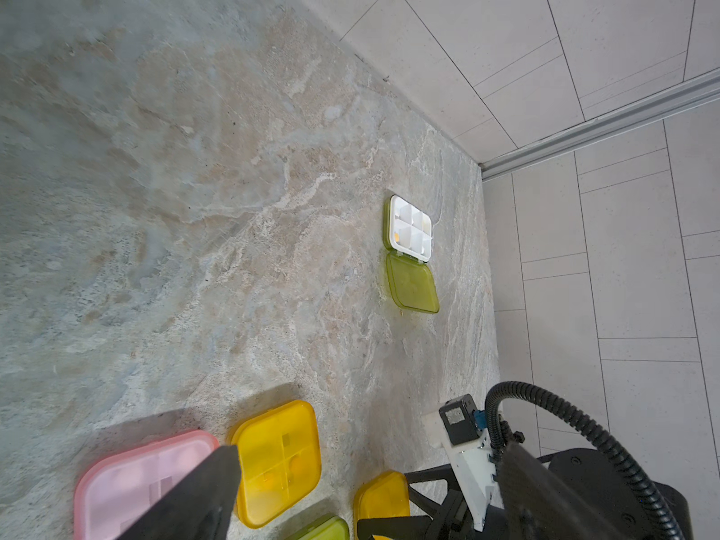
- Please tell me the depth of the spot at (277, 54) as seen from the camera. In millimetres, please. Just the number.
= 302
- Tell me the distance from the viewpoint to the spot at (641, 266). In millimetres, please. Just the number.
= 520
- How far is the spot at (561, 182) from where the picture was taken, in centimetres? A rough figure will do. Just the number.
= 61
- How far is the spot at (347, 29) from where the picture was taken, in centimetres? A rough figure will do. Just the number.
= 38
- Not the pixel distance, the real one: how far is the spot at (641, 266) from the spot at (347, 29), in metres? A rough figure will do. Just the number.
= 0.60
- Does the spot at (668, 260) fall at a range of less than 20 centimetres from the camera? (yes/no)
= No.
